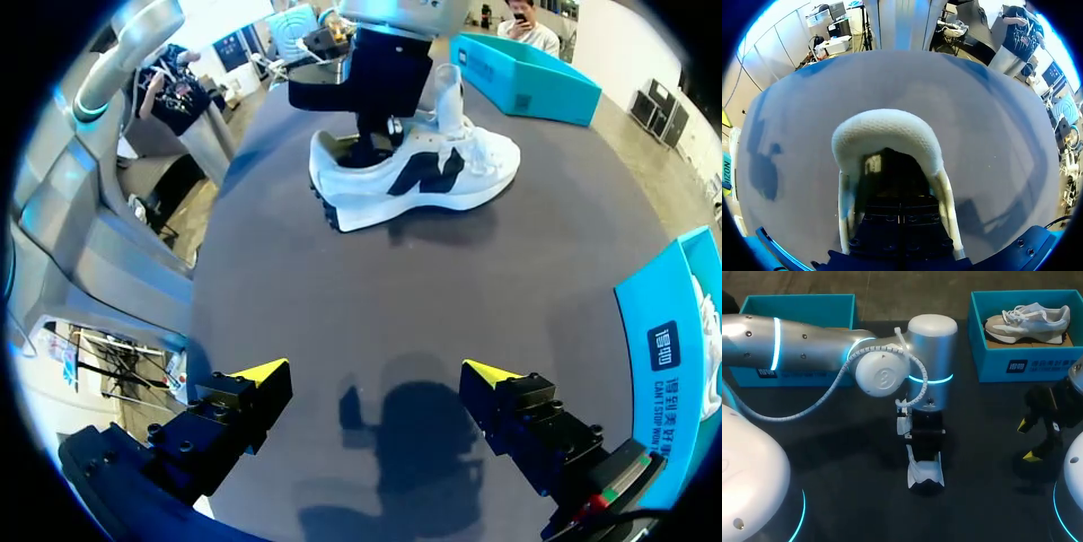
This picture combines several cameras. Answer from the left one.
depth of the point at (374, 147)
Use centimeters. Number only.
Answer:
17.6
Work out how far the white shoe at (450, 180) is from the camera's viewpoint. Use centimeters. Number only.
Answer:
25.2
is the point at (437, 144) more distant from the lens than the table at (337, 282)
True or false?
Answer:
false
Estimate the distance that separates the table at (337, 282) and the point at (225, 330). Use centimeters. Number only.
Answer:
17.6
